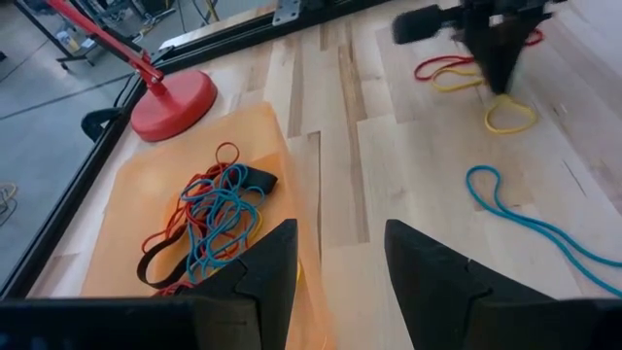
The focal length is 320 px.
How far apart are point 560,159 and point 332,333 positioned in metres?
0.233

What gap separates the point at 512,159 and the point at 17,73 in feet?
18.563

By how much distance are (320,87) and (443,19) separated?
0.182 metres

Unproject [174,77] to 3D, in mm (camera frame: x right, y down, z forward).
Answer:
(-243, -175, 545)

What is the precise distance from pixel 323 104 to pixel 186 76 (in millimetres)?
272

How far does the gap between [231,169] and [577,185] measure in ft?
1.020

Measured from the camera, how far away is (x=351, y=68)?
0.435 metres

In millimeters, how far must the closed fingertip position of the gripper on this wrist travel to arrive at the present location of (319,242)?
180

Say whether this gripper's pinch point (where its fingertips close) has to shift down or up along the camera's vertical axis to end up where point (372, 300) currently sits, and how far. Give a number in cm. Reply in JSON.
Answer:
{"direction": "down", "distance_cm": 7.4}

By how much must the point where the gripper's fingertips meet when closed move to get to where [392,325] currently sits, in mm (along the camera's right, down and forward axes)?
(46, 86, 114)

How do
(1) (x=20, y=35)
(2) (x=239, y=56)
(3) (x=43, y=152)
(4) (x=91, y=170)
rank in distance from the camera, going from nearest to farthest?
(4) (x=91, y=170) < (2) (x=239, y=56) < (3) (x=43, y=152) < (1) (x=20, y=35)

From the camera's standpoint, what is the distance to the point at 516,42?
0.936 ft

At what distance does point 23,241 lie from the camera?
189.8 centimetres

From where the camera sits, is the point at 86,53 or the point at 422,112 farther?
the point at 86,53

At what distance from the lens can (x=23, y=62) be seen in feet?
13.387

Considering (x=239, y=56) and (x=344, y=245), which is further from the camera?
(x=239, y=56)

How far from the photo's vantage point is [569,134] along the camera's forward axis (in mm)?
270

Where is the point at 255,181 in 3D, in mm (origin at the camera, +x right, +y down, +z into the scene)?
(-62, 4, 334)

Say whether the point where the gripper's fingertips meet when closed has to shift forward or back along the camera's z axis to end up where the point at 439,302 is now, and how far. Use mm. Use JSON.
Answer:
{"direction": "back", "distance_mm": 40}

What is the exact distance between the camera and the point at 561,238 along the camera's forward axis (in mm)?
223

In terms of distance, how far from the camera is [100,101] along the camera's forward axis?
2795mm

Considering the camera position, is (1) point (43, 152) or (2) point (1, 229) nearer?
(2) point (1, 229)

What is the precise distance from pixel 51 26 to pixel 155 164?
446.6 centimetres

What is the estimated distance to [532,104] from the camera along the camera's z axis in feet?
0.990

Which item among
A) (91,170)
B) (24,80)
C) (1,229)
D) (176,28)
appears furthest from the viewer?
(24,80)

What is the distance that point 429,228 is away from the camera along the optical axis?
259mm

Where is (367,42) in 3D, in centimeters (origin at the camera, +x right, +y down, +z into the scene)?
(8.0, -20.1, 46.4)
